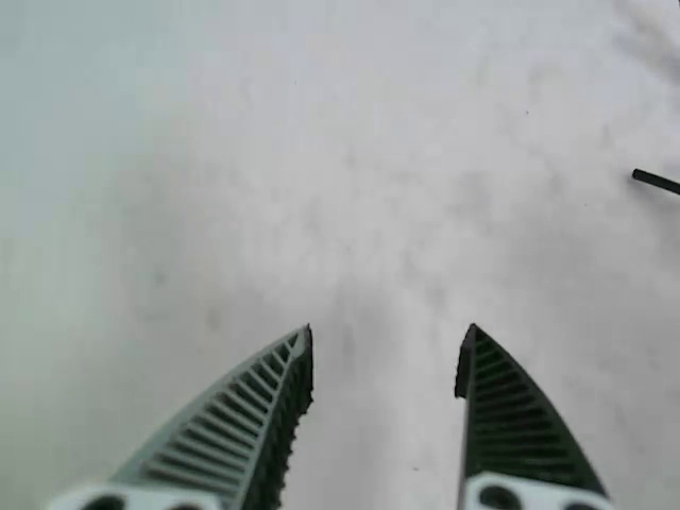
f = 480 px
Input: Let me know the depth of the surface at (x=61, y=422). Round it.
Output: 18 centimetres
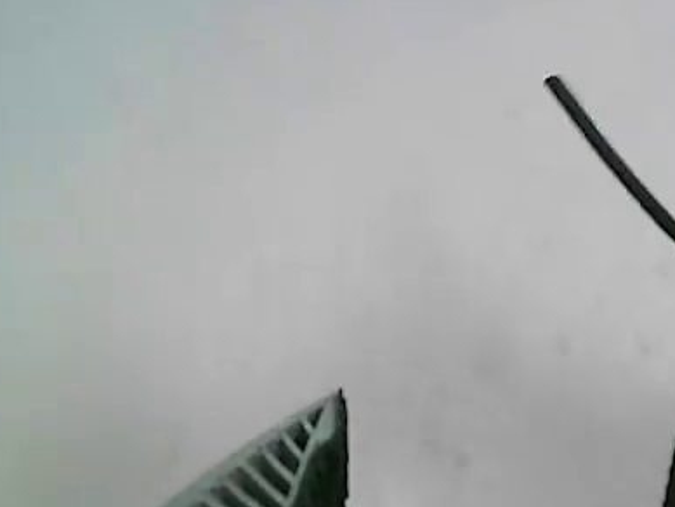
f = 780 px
Input: Let me know the depth of the surface at (x=337, y=96). Round it.
Output: 37 centimetres
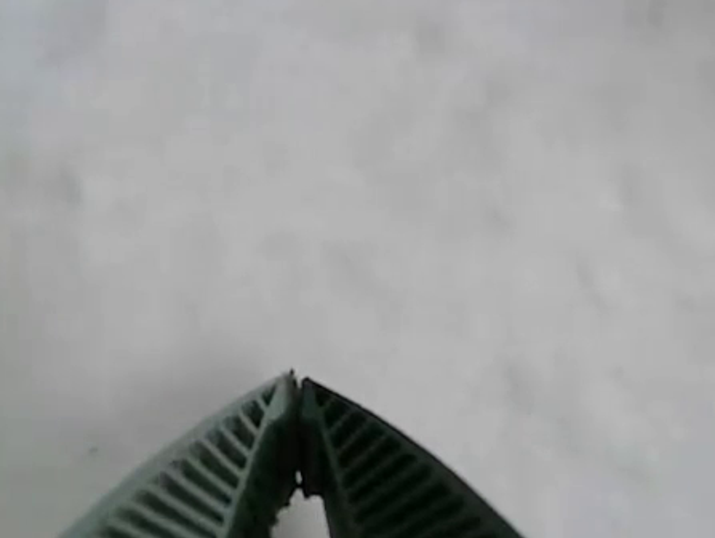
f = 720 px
Input: Let me know the depth of the surface at (x=490, y=183). Round it.
Output: 14 centimetres
